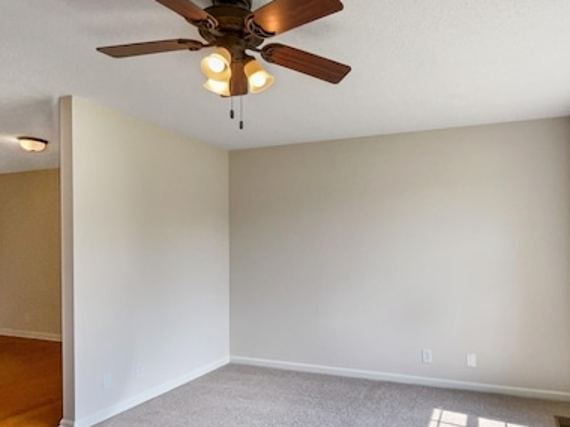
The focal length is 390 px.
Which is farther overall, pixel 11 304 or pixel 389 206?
pixel 11 304

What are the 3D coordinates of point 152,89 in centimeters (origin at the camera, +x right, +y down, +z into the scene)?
(-89, -85, 300)

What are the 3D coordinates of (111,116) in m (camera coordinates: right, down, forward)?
(-1.34, -0.75, 3.47)

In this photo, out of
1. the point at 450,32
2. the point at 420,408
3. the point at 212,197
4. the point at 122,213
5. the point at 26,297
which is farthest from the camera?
the point at 26,297

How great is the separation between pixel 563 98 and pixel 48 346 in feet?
21.7

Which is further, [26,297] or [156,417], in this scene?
[26,297]

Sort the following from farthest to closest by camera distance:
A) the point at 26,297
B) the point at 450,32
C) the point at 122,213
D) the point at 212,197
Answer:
the point at 26,297
the point at 212,197
the point at 122,213
the point at 450,32

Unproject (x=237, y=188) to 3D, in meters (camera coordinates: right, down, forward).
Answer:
(-0.49, -0.26, 4.64)

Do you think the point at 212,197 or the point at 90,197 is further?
the point at 212,197

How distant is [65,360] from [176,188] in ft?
5.70

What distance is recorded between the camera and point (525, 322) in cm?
310

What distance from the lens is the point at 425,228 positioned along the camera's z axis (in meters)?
3.57

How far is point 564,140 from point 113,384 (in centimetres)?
423

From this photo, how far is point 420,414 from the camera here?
9.34 ft

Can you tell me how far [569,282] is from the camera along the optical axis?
2.97 meters

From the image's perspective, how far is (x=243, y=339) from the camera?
446 centimetres

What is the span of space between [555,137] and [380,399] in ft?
8.92

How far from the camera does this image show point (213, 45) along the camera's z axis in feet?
6.27

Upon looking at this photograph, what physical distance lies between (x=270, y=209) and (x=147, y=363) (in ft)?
6.33

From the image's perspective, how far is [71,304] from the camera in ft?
10.0

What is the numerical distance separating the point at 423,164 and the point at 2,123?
12.7 ft

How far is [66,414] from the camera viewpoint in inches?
119

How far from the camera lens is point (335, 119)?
11.3ft
